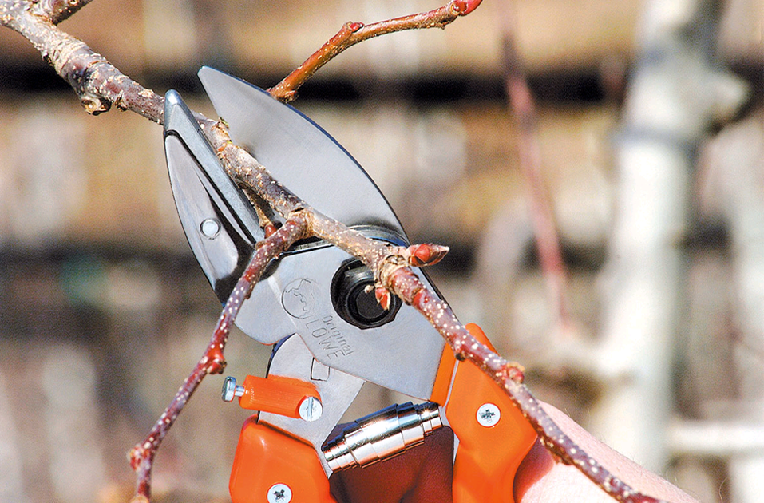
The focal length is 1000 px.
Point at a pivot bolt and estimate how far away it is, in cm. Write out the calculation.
Position in the image: (359, 297)
Edges: (338, 269), (382, 324)
Span in the image = sqrt((382 - 338)**2 + (324 - 269)**2) = 70 px
Physical span ~ 1.6 cm
Distance from the camera = focal length * physical span / span in the image = 1000 * 1.6 / 70 = 22.9 cm
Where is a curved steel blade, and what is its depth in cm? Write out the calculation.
Position in the image: (311, 267)
Edges: (201, 70), (424, 398)
Span in the image = sqrt((424 - 201)**2 + (398 - 70)**2) = 397 px
Physical span ~ 9.1 cm
Distance from the camera = focal length * physical span / span in the image = 1000 * 9.1 / 397 = 22.9 cm
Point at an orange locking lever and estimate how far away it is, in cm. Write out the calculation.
Position in the image: (275, 396)
Edges: (223, 387), (320, 403)
Span in the image = sqrt((320 - 223)**2 + (403 - 387)**2) = 98 px
Physical span ~ 2.3 cm
Distance from the camera = focal length * physical span / span in the image = 1000 * 2.3 / 98 = 23.5 cm
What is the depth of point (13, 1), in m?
0.250
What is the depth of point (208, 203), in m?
0.222
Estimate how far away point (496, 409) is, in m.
0.233
